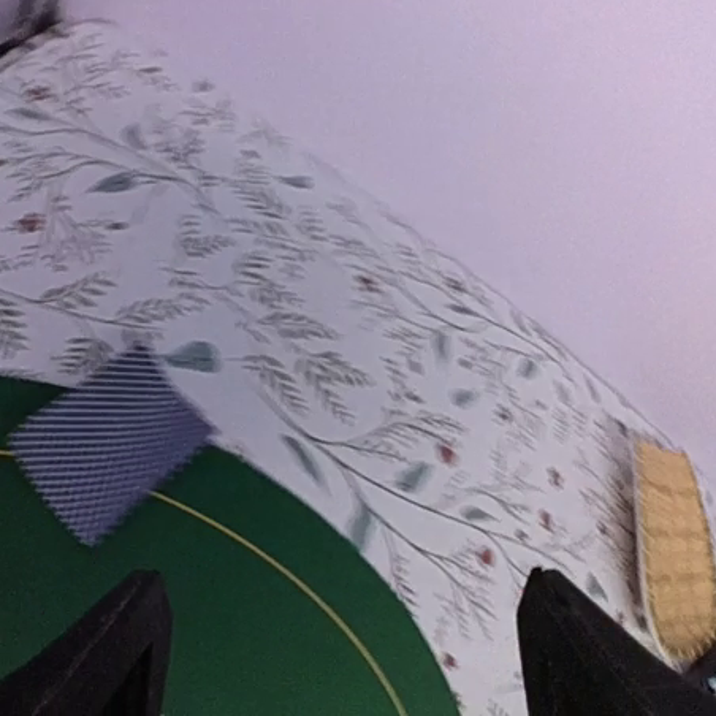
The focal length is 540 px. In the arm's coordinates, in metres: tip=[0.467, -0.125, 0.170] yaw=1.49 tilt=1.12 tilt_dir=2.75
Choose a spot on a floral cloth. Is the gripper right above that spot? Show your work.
Floral cloth: pixel (89, 208)
Spot straight below the gripper: (157, 614)
Gap right in the image ~ -0.078 m
Gap up in the image ~ 0.204 m
Image right, in the arm's axes = (cos(yaw), sin(yaw)) = (cos(1.49), sin(1.49)) = (0.081, 0.997)
Image up, in the arm's axes = (-sin(yaw), cos(yaw)) = (-0.997, 0.081)
Move = gap right * image right + gap up * image up = -0.078 * (0.081, 0.997) + 0.204 * (-0.997, 0.081) = (-0.210, -0.061) m
Goal = tip + move = (0.467, -0.125) + (-0.210, -0.061) = (0.257, -0.186) m
Distance to move = sqrt((-0.210)**2 + (-0.061)**2) = 0.219 m
Lined up (within 0.02 m)? 0.219 >= 0.02, so no
